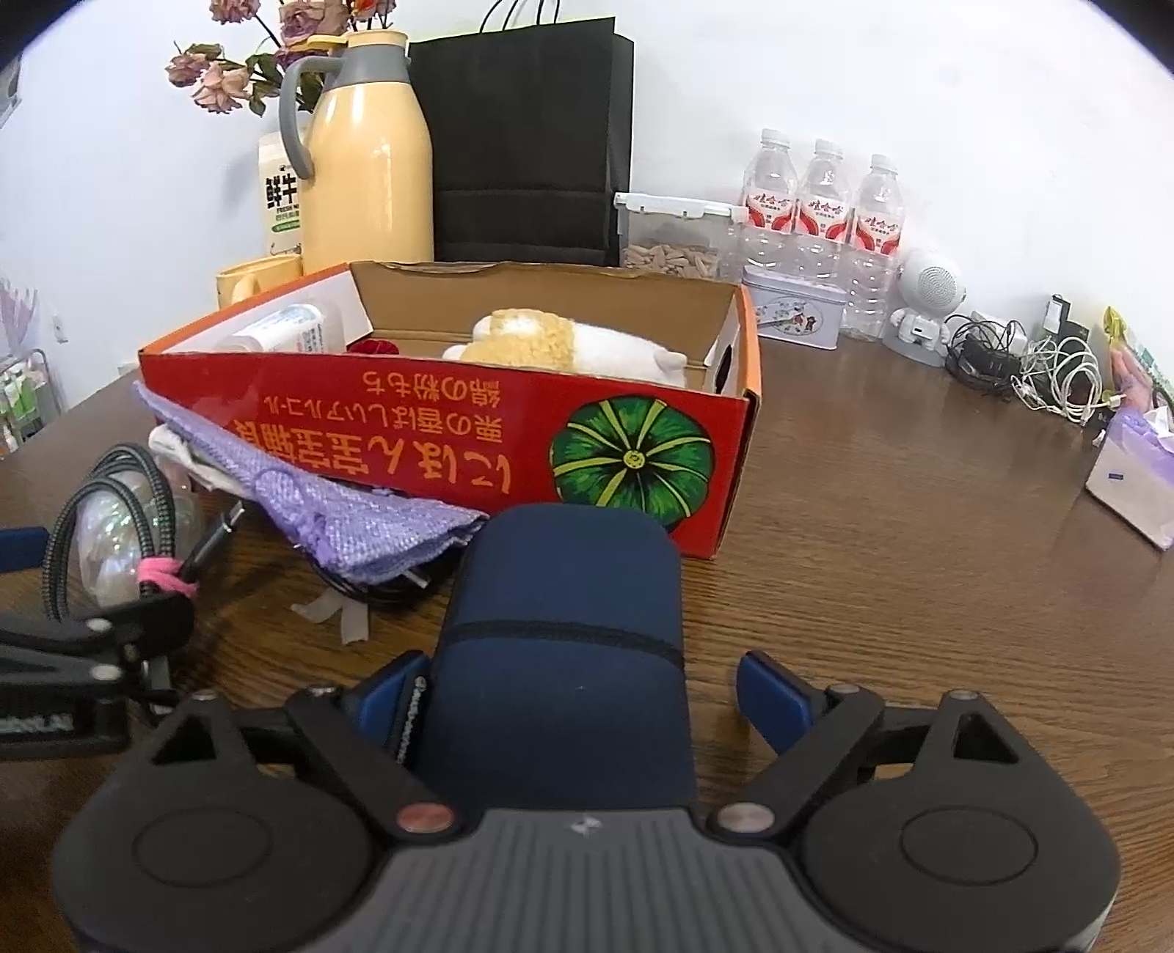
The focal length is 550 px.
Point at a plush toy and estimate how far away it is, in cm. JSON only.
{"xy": [515, 336], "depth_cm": 26.2}
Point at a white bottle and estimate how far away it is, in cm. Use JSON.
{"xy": [878, 216], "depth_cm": 46.0}
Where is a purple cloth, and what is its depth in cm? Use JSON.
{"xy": [368, 537], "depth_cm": 15.1}
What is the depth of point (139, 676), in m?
0.126
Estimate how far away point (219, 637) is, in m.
0.165
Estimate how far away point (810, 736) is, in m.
0.074
